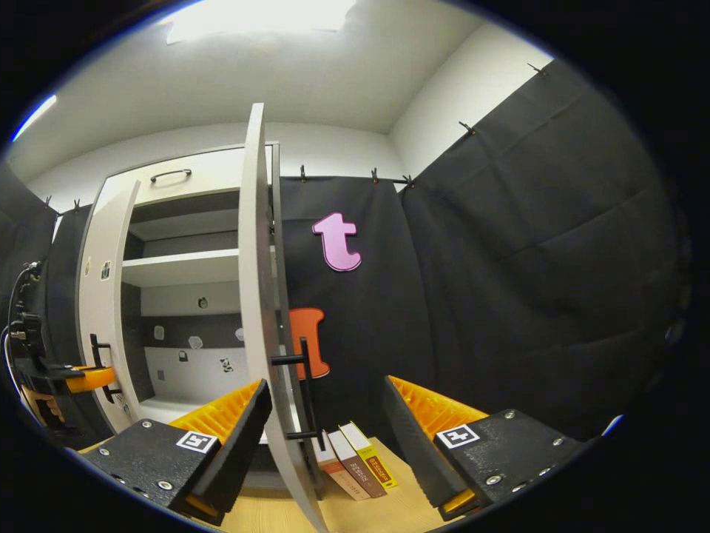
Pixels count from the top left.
Q: The surface at x=387, y=243 is how far from the camera? Give it in m. Round it. Tell me briefly.
A: Depth: 1.13 metres.
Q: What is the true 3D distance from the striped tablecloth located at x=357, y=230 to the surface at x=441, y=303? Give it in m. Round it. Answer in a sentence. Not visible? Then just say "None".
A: None
Q: How far is the white shoe cabinet located at x=180, y=268 from where the picture was taken? Give it in m. Round it. Answer in a sentence. Not visible? Then just say "None".
A: Its depth is about 0.43 metres.
Q: Find the distance between the surface at x=334, y=335 and the camera. Give it in m. Round it. Tell me briefly.
A: About 0.91 metres.
